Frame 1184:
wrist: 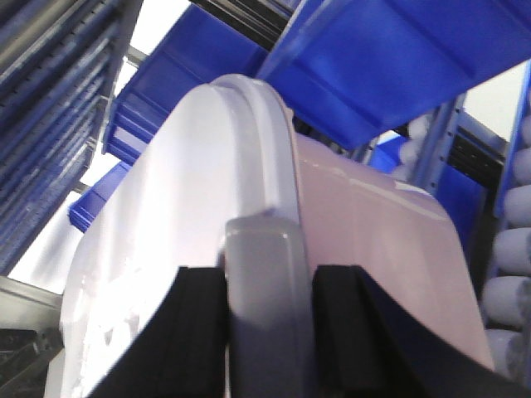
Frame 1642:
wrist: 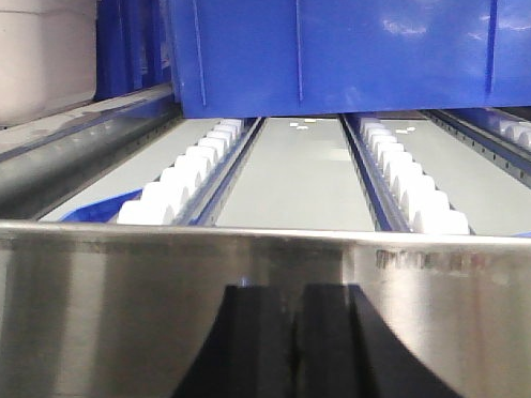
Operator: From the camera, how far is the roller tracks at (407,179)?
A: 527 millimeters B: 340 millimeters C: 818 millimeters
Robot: B
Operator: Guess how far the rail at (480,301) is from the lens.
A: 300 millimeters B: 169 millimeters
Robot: B
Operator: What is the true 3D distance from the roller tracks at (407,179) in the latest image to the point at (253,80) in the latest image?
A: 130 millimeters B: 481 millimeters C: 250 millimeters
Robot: C
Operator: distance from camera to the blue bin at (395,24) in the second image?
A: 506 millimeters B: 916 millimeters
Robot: A
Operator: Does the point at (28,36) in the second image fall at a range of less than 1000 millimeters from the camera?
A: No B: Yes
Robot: B
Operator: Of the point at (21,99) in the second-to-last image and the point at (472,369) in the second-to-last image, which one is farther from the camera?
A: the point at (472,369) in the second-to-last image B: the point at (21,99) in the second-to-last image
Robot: B
